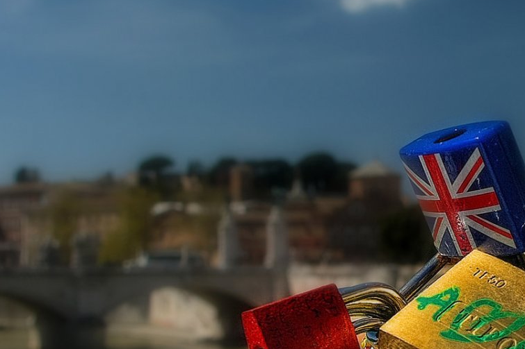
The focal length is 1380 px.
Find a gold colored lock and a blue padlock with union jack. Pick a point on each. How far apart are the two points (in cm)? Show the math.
Gold colored lock: pixel (492, 347), depth ≈ 36.3 cm
Blue padlock with union jack: pixel (475, 190), depth ≈ 41.7 cm
Difference in the image plane ≈ 4.5 cm
Depth difference = 41.7 - 36.3 = 5.4 cm
Distance = sqrt(difference in the image plane^2 + depth difference^2) = sqrt(4.5^2 + 5.4^2) = 7.0 cm
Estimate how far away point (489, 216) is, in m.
0.42
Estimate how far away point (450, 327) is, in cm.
36.8
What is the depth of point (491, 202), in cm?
41.4
